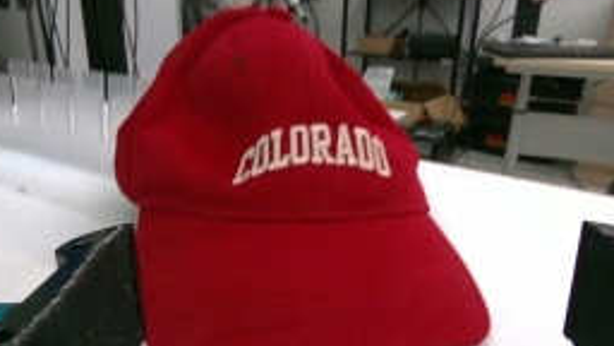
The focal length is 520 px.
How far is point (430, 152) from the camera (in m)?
1.770
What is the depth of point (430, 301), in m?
0.208
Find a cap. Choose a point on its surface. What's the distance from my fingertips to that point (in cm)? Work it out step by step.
Where the fingertips would meet: at (340, 270), depth ≈ 11.2 cm
Cap: at (296, 205), depth ≈ 23.4 cm
Ahead = object depth - fingertip depth = 23.4 - 11.2 = 12.2 cm
Right of the fingertips ≈ -1.0 cm
Down from the fingertips ≈ -2.0 cm
Total distance = √(ahead² + right² + down²) = √(12.2² + (-1.0)² + (-2.0)²) = 12.4 cm
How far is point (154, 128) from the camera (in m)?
0.281
